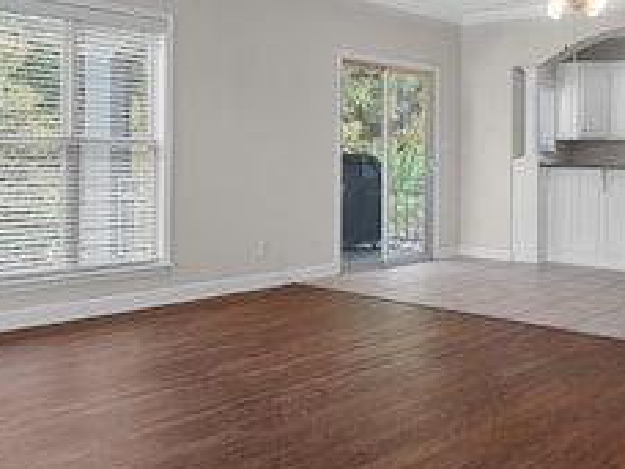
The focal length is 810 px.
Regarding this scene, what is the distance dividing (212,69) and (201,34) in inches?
11.6

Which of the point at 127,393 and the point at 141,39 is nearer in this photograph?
the point at 127,393

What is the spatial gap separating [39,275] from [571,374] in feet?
10.7

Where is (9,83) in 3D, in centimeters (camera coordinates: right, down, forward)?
(-195, -97, 495)

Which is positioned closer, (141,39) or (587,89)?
(141,39)

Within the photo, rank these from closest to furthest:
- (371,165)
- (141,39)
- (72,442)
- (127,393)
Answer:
(72,442)
(127,393)
(141,39)
(371,165)

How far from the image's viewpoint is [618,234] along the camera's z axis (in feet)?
27.6

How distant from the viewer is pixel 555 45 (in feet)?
27.6

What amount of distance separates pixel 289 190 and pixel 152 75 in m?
1.79

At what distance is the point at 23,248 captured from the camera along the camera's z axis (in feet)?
16.9

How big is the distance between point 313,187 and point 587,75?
400 cm

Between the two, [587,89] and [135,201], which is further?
[587,89]

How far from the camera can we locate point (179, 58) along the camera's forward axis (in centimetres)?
596

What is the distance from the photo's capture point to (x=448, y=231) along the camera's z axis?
912 centimetres

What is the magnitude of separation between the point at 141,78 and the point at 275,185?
1.67 m

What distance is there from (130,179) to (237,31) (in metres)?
1.60

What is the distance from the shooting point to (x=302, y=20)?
7070mm

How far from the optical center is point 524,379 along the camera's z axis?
4.38m

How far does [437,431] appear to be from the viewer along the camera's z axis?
3547 mm

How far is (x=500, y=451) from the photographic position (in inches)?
132

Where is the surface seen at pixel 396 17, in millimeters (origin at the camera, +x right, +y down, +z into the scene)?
(830, -2233, 8140)

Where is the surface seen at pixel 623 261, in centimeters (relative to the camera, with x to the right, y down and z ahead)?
(305, 22, 840)

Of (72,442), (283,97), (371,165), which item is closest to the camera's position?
(72,442)
